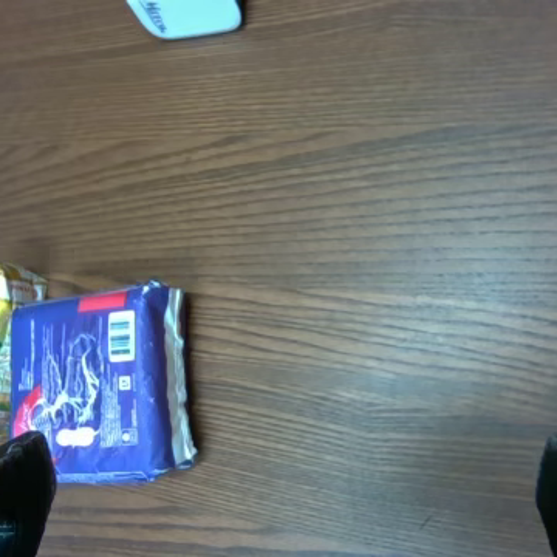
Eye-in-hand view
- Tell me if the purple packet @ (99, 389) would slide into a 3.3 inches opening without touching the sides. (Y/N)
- N
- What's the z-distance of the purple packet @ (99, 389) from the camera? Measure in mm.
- 330 millimetres
